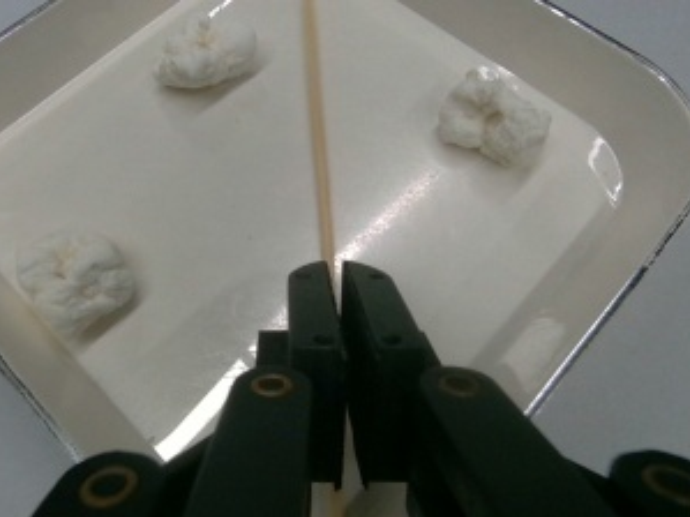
The picture puts the small dough scrap at (75, 280) at a depth of 0.108 meters.
The picture puts the thin wooden stick at (310, 33) at a depth of 0.146 meters.
The picture puts the tray at (45, 144) at a depth of 0.135 meters.
The real width of the small dough scrap at (75, 280) is roughly 0.021 meters.
